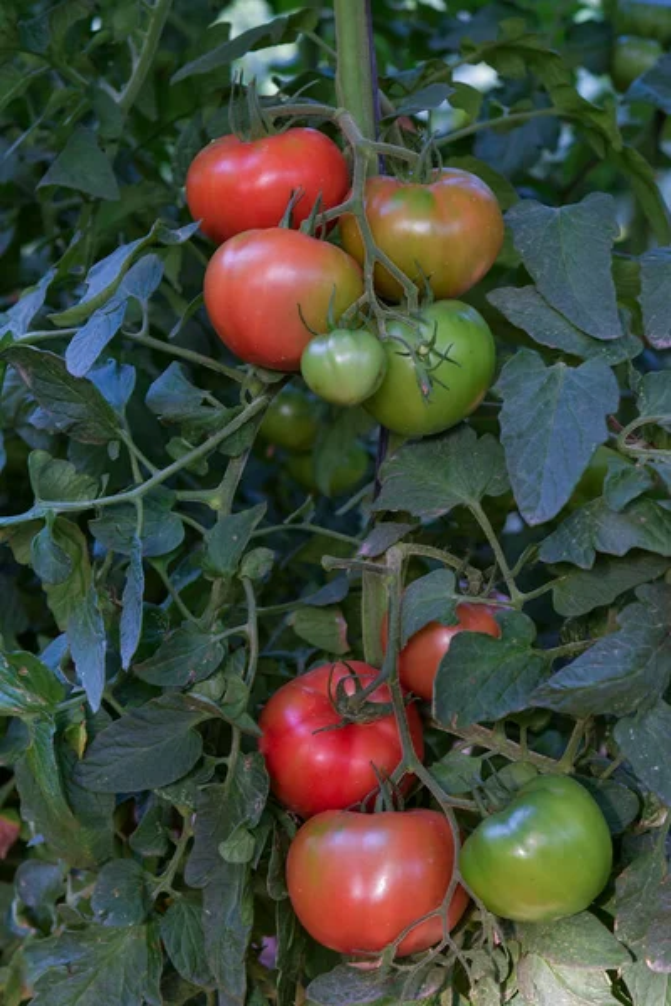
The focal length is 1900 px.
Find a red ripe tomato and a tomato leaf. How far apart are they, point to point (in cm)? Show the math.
Red ripe tomato: at (373, 879), depth ≈ 89.4 cm
Tomato leaf: at (552, 428), depth ≈ 87.4 cm
Gap across the image ≈ 22.7 cm
Depth gap = 89.4 − 87.4 = 2.0 cm
Straight-line distance = √(gap across the image² + depth gap²) = √(22.7² + 2.0²) = 22.8 cm
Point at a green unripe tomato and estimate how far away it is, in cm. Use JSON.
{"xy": [540, 852], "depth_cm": 85.9}
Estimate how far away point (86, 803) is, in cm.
96.0
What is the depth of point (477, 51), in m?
1.153
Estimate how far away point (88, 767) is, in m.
0.935
